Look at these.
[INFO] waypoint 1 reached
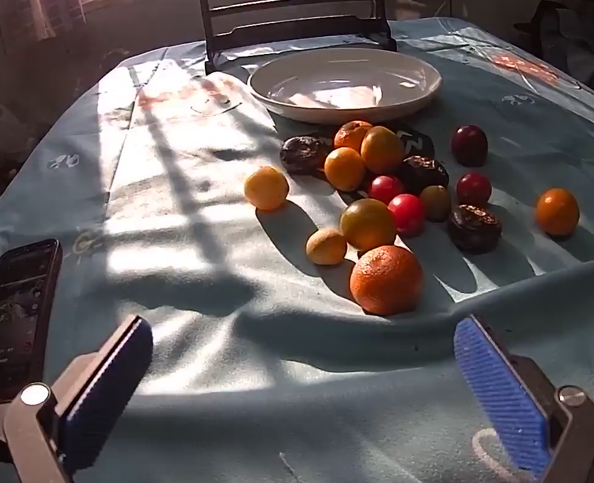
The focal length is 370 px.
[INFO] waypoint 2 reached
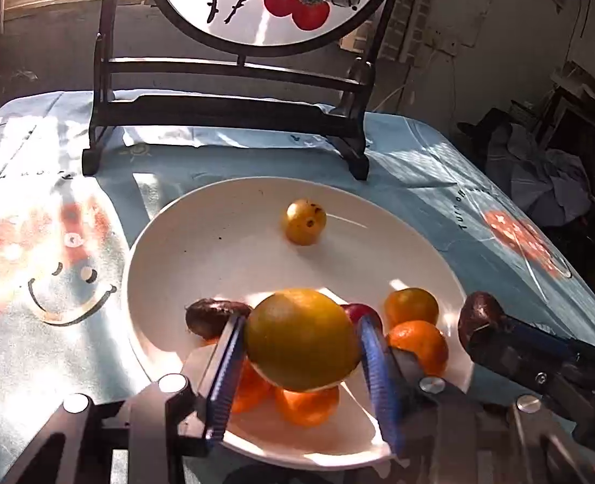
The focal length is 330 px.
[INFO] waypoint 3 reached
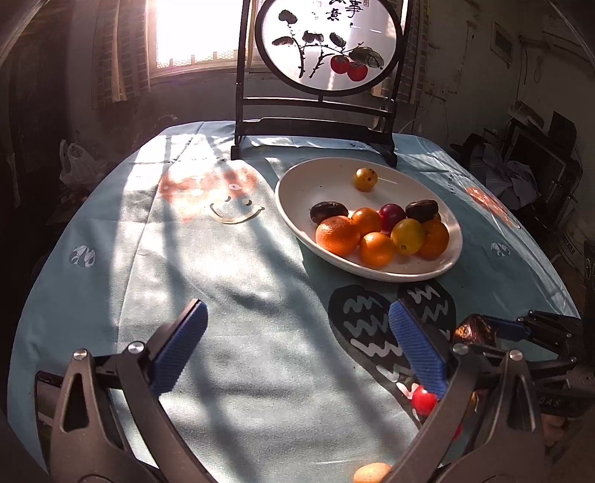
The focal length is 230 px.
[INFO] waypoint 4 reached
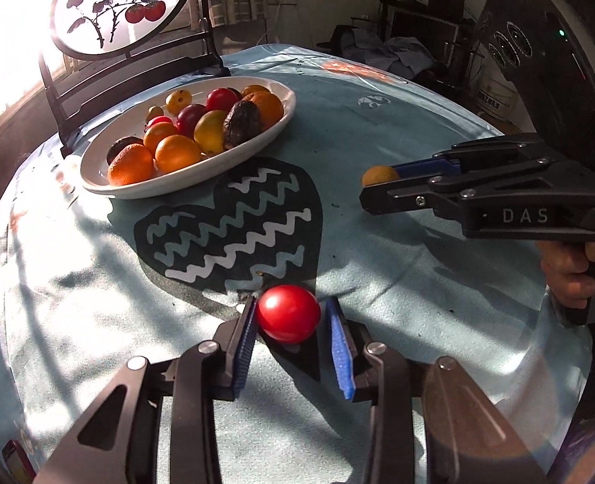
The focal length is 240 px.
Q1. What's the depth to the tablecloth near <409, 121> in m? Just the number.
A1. 0.246

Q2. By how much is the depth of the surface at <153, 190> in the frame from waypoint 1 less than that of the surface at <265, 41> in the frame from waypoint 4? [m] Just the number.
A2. 0.536

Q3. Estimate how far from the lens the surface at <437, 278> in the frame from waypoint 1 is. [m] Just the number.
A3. 0.242

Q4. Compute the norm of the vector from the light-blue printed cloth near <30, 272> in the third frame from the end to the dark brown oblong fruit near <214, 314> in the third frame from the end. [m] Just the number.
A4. 0.162

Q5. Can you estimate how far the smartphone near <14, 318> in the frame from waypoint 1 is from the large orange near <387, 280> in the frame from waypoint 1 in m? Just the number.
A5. 0.279

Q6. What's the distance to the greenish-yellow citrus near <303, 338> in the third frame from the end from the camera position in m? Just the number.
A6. 0.102

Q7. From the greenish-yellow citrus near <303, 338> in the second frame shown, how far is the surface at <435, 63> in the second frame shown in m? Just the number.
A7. 1.285

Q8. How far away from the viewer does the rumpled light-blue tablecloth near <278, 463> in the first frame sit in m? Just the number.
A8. 0.152

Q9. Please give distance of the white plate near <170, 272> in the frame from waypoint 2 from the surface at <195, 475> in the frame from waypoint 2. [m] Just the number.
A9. 0.141

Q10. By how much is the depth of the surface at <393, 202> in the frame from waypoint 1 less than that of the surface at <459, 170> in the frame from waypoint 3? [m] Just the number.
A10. 0.218

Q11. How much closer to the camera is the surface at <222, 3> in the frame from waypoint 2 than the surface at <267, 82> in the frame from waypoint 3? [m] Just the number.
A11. 0.559

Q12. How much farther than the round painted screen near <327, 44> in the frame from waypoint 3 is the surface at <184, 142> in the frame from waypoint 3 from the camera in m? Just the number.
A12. 0.117

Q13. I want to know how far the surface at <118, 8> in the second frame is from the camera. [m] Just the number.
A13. 0.668

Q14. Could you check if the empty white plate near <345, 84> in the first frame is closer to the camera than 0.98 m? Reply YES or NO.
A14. YES

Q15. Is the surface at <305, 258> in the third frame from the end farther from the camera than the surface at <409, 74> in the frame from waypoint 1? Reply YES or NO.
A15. NO

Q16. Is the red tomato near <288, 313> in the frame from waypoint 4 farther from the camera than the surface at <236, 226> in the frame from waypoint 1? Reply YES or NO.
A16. NO

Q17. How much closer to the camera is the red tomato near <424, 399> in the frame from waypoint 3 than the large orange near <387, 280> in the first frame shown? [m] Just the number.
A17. 0.092

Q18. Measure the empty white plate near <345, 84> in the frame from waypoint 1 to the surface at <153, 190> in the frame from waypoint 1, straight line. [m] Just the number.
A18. 0.306

